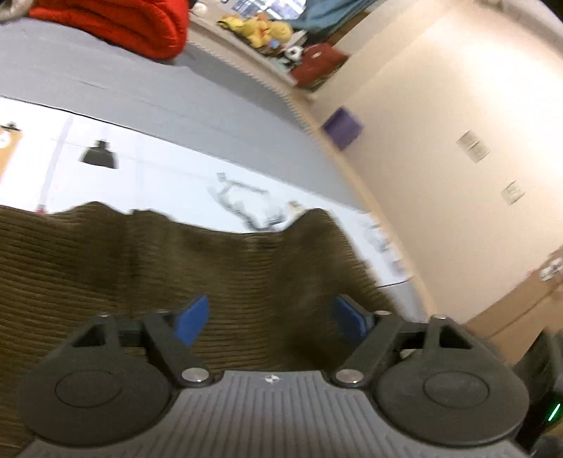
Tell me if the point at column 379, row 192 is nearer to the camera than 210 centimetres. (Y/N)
Y
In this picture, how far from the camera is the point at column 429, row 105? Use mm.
1242 millimetres
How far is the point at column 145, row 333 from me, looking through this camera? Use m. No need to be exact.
0.08 metres
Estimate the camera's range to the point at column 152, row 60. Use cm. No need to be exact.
62 centimetres
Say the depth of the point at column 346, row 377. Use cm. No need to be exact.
6 centimetres
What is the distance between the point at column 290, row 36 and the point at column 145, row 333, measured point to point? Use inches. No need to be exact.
70 inches
